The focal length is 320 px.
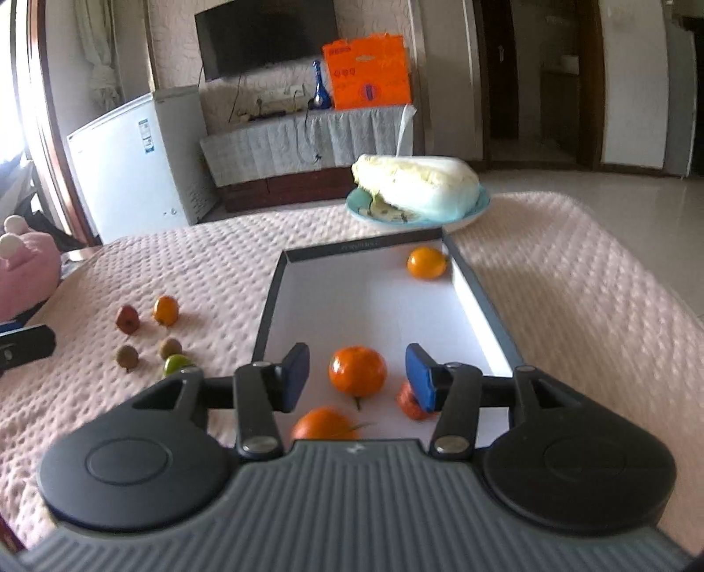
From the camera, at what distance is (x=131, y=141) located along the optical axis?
56.40 inches

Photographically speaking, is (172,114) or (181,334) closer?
(181,334)

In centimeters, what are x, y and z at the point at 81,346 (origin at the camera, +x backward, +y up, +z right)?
(-29.9, -9.9, -35.4)

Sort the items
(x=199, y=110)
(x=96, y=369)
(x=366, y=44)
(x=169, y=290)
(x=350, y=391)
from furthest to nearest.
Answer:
(x=199, y=110)
(x=366, y=44)
(x=169, y=290)
(x=96, y=369)
(x=350, y=391)

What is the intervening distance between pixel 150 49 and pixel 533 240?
266.7 cm

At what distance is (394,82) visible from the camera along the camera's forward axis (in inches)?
57.06

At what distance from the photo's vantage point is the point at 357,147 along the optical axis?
5.458 ft

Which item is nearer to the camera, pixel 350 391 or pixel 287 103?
pixel 350 391

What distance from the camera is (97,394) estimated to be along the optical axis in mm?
237

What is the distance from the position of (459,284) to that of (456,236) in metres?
0.124

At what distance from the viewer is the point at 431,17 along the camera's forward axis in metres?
1.532

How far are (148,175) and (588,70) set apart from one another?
3.113 meters

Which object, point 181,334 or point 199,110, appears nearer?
point 181,334

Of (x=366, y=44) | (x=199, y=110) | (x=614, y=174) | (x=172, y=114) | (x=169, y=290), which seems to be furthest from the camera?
(x=614, y=174)

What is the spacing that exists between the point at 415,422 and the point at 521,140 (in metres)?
3.359

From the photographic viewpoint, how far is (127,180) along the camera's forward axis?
5.130ft

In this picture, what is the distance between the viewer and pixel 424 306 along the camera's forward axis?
0.976 feet

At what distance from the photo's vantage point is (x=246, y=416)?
0.213 feet

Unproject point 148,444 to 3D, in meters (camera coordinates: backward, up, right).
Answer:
(-0.048, -0.035, -0.041)

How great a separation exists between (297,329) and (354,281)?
8.3 centimetres

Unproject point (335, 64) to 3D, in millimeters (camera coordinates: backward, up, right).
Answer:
(-1426, 1042, -112)

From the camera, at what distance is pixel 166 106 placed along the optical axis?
143.7 cm

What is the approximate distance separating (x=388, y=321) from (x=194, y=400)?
22.9 cm
